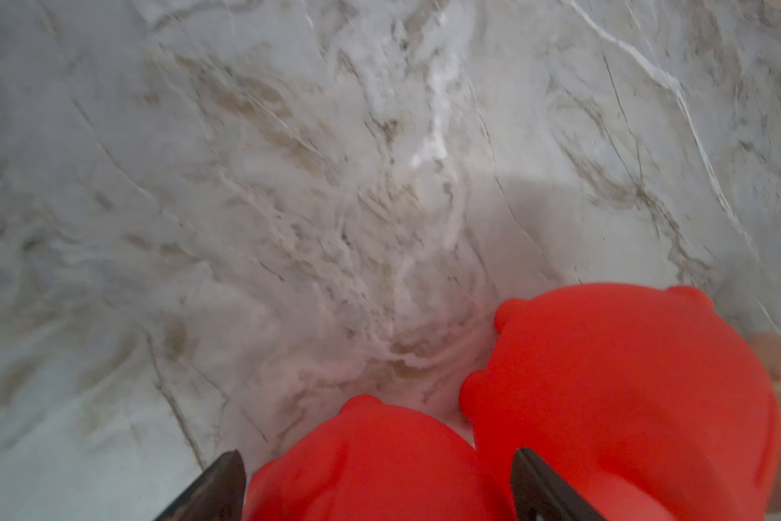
Is the gripper going to be short of the red piggy bank at pixel <621, 382> even after moving 0.03 meters in the direction it points? -> no
Left or right: which way must the jaws travel to line up with the red piggy bank at pixel <621, 382>? -> Should be right.
In the gripper frame, how far must I translate up or down so I'm aligned with the red piggy bank at pixel <621, 382>? -> Estimate: 0.013 meters up.
